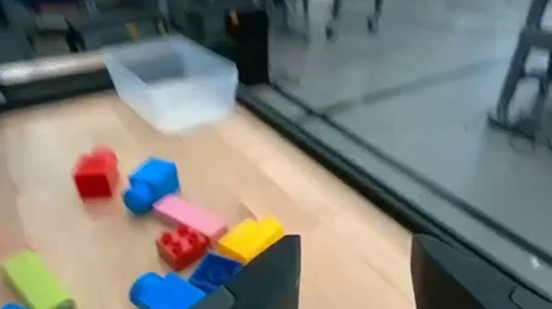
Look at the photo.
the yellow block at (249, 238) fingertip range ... 10 inches
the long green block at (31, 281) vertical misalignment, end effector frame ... Down 5 inches
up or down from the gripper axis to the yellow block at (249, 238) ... Down
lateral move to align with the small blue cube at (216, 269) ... Left 4 inches
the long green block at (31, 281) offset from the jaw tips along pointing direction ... 7 inches
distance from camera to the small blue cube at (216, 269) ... 13 inches
